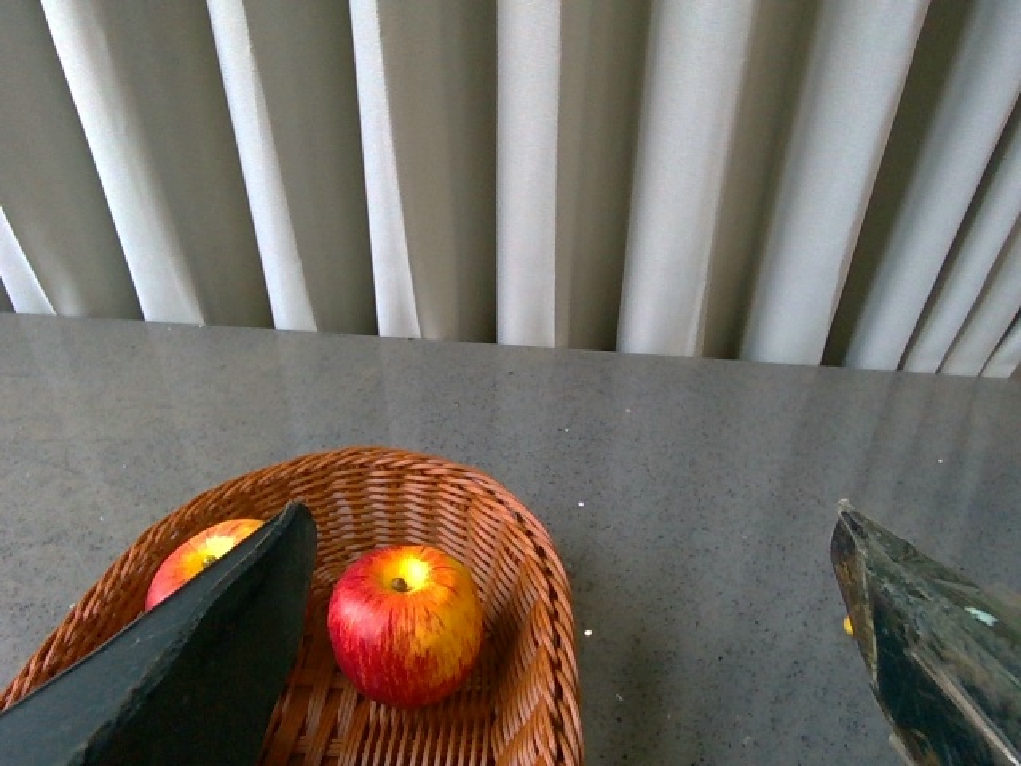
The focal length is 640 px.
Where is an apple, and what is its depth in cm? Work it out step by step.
Pixel: (406, 610)
Opposite edges: (405, 546), (405, 707)
Size in pixels = 707 − 546 = 161 px
Physical size ≈ 7.3 cm
Distance from the camera = focal length × physical size / size in pixels = 640 × 7.3 / 161 = 29.0 cm
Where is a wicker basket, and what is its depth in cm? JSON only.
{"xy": [370, 495], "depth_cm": 40.5}
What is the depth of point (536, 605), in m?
0.31
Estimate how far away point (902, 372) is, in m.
0.66
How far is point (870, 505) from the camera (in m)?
0.48
